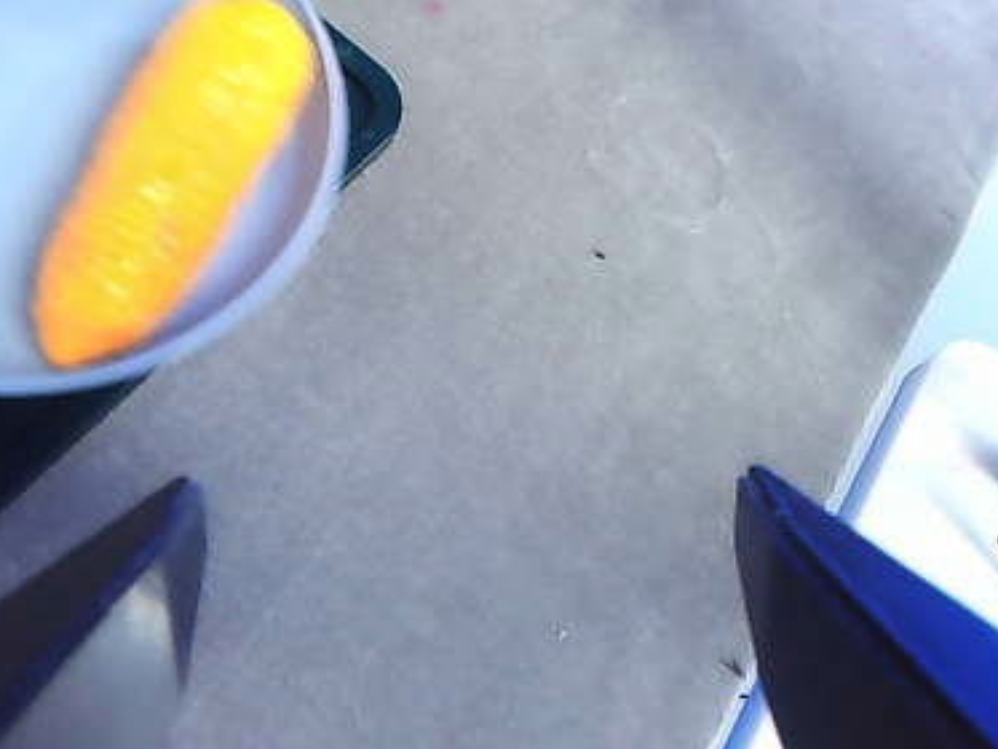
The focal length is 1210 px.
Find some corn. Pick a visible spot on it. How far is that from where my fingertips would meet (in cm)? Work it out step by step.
Where the fingertips would meet: pixel (485, 507), depth: about 12.3 cm
Corn: pixel (207, 108), depth: about 41.0 cm
Ahead = object depth - fingertip depth = 41.0 - 12.3 = 28.7 cm
Right of the fingertips: about -9.2 cm
Down from the fingertips: about -6.6 cm
Straight-line distance = sqrt(ahead^2 + right^2 + down^2) = sqrt(28.7^2 + (-9.2)^2 + (-6.6)^2) = 30.9 cm
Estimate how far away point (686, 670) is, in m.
0.422
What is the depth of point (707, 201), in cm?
53.2
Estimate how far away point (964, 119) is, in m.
0.611
